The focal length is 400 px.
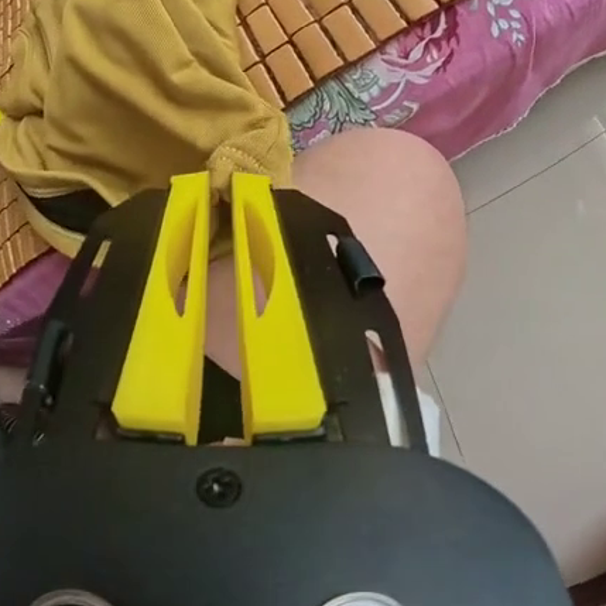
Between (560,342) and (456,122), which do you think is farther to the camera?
(560,342)

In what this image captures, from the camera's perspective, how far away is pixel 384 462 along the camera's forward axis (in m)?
0.058

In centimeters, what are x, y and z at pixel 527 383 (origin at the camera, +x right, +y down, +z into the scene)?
(35.5, 14.6, 60.0)

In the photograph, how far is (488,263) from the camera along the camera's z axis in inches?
23.65

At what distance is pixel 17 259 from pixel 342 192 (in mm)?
315

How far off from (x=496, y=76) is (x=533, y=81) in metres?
0.068

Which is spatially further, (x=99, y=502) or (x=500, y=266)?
(x=500, y=266)

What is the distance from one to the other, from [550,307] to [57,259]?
0.660 meters

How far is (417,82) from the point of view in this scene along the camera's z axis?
8.12 inches

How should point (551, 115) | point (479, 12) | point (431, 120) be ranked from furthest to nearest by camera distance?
point (551, 115)
point (431, 120)
point (479, 12)

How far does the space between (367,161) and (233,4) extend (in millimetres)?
139

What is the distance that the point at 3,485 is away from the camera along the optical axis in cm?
4.6

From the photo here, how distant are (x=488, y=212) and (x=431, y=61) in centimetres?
44.7

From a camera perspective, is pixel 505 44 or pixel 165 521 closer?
pixel 165 521

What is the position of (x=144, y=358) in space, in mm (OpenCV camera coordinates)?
(-28, 11, 69)

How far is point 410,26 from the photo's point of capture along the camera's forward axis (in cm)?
18.0

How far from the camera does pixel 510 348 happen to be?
0.605 meters

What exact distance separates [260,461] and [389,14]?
0.735ft

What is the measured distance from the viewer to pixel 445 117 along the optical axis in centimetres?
24.4

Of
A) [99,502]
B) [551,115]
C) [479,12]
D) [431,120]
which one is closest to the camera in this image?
[99,502]

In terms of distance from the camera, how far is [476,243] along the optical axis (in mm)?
602

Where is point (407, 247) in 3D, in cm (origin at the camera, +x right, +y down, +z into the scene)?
(5.0, -2.4, 18.7)

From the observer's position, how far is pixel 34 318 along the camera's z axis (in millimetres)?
378
